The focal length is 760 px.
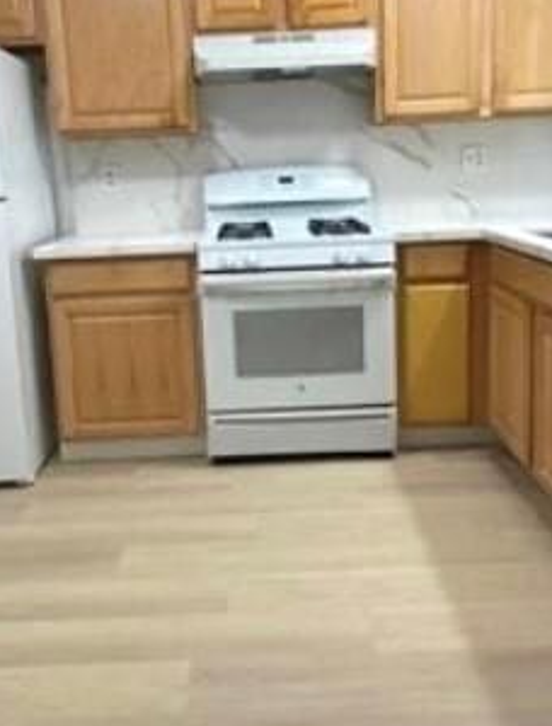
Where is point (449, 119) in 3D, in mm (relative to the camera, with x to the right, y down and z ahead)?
(711, -1013, 3071)

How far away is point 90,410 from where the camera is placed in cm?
303

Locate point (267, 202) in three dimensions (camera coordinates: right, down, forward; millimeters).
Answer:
(-38, -698, 3189)

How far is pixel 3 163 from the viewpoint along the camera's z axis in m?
2.64

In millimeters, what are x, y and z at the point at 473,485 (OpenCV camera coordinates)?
(689, 412, 2765)

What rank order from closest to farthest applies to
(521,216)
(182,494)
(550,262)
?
(550,262), (182,494), (521,216)

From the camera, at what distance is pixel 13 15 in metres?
2.84

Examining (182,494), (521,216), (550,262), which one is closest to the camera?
(550,262)

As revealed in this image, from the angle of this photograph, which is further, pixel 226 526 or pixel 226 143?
pixel 226 143

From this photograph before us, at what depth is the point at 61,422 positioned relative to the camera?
119 inches

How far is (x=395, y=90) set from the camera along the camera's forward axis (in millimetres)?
2958

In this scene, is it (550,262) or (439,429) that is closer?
(550,262)

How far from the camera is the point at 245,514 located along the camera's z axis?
8.58ft

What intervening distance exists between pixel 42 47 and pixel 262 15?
0.90 m

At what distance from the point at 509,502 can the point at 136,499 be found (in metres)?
1.28

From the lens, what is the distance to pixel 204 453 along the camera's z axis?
3137 mm

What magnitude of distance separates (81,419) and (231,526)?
2.80 feet

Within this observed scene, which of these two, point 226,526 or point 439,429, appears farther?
point 439,429

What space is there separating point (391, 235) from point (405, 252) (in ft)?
0.34

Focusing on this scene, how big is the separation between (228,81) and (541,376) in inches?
68.8

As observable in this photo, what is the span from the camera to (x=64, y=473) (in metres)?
3.01

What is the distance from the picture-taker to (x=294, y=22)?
289 cm

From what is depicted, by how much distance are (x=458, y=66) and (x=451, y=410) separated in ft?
4.47
